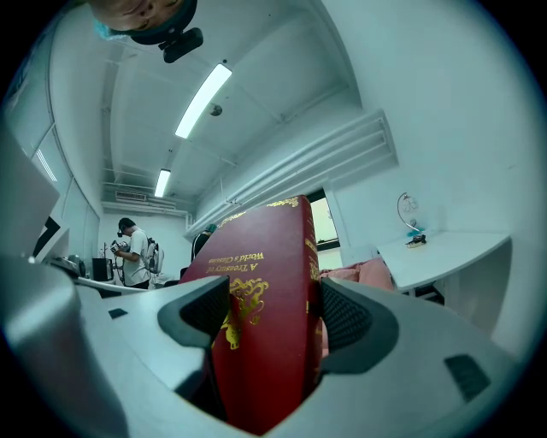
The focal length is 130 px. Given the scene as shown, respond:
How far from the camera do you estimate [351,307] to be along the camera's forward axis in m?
0.05

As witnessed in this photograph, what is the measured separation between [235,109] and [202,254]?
249.8 cm

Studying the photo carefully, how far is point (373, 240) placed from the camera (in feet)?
4.12

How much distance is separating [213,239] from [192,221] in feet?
15.37

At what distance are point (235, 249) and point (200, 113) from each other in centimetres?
198.9

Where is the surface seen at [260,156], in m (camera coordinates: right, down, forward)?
(-0.267, -1.170, 2.315)

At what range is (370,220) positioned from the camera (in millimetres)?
1304

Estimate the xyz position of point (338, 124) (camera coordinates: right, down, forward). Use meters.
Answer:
(0.890, -1.275, 1.429)

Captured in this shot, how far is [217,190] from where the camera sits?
3218 mm

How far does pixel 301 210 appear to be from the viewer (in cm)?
12.4

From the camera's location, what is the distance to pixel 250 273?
0.326ft

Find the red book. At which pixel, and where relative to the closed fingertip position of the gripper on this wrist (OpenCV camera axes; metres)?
[264, 316], offset (0.001, 0.013, -0.034)

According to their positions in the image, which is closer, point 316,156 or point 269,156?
point 316,156

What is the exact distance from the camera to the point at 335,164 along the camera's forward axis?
1.60m

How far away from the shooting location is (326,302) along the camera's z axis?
0.07 metres

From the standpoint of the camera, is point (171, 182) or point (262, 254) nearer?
point (262, 254)

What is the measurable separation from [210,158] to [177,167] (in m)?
0.86

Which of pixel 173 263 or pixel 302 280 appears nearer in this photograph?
pixel 302 280
